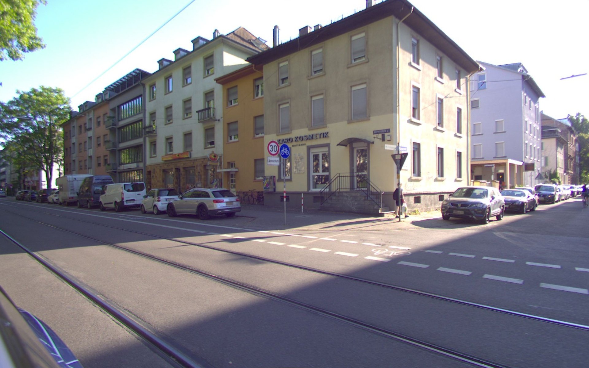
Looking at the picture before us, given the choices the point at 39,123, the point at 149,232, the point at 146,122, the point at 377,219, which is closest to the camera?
the point at 149,232

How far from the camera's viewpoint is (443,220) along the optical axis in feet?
42.5

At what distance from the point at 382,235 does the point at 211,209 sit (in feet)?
26.9

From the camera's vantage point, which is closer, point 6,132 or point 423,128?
point 423,128

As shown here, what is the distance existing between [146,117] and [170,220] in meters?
24.5

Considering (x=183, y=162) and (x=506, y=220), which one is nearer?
(x=506, y=220)

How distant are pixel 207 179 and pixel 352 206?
53.3 feet

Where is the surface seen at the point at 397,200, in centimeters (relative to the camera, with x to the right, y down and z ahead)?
(487, 79, 1392)

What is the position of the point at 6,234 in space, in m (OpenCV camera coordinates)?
(-9.66, 1.71, 10.44)

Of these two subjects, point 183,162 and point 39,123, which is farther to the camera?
point 39,123

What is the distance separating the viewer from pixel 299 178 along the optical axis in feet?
61.6

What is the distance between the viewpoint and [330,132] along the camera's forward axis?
17237 millimetres

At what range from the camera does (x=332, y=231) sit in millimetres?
10562

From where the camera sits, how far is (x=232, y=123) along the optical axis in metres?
24.6

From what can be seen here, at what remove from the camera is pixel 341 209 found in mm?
15453

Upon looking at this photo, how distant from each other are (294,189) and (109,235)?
11.2 metres

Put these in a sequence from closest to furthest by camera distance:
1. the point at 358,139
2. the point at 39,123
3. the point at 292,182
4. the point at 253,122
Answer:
the point at 358,139, the point at 292,182, the point at 253,122, the point at 39,123

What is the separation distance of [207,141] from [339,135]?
565 inches

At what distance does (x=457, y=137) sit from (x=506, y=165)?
21189 millimetres

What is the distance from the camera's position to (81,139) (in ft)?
165

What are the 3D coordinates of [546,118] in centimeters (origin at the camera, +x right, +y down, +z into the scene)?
(6152, -1495, 7339)

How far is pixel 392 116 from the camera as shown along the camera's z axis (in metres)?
14.9

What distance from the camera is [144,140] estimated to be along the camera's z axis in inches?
1373
